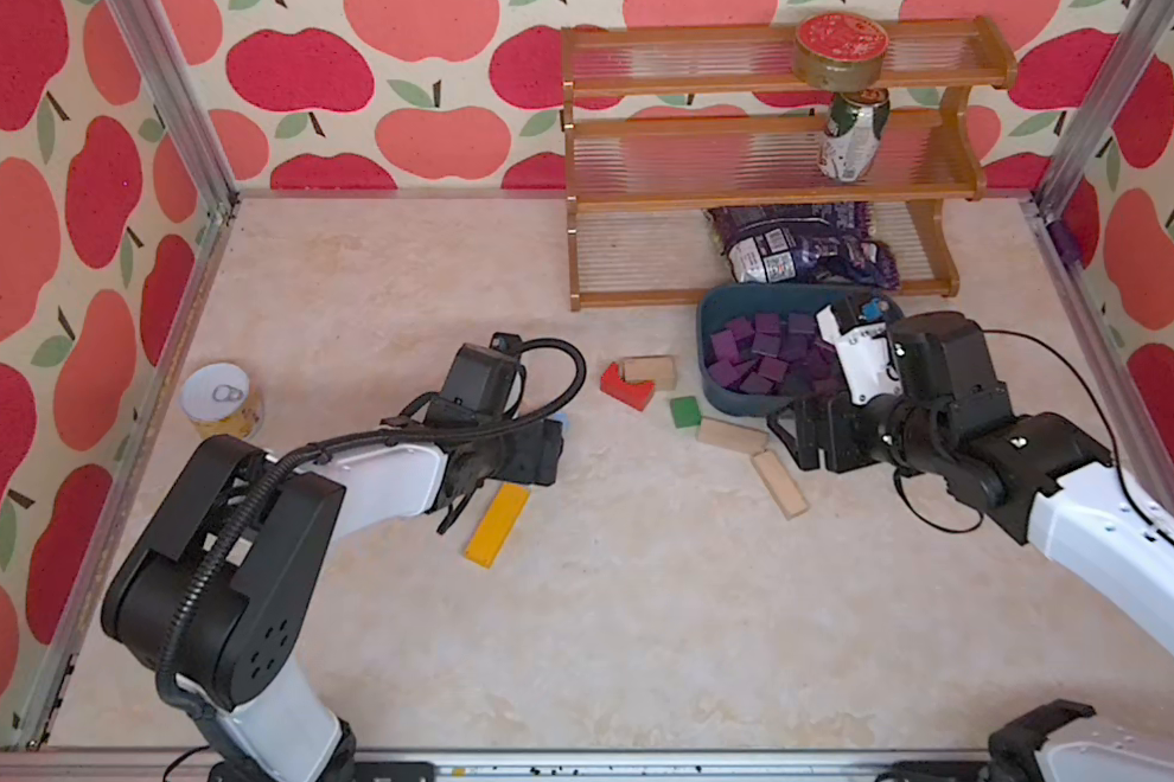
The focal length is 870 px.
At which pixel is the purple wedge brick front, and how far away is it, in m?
(725, 350), 1.040 m
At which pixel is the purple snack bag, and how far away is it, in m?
(767, 242), 1.083 m
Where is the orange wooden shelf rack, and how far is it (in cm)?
(699, 155), 121.8 cm
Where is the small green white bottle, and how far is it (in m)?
(849, 147), 0.984 m
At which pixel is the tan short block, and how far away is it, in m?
(663, 370), 1.028 m
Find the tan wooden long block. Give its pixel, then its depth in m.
(779, 482), 0.948 m
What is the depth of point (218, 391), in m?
0.96
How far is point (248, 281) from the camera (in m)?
1.15
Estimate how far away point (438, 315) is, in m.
1.10
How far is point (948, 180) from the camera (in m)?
1.09
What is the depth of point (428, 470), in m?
0.67
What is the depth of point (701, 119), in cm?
115.9
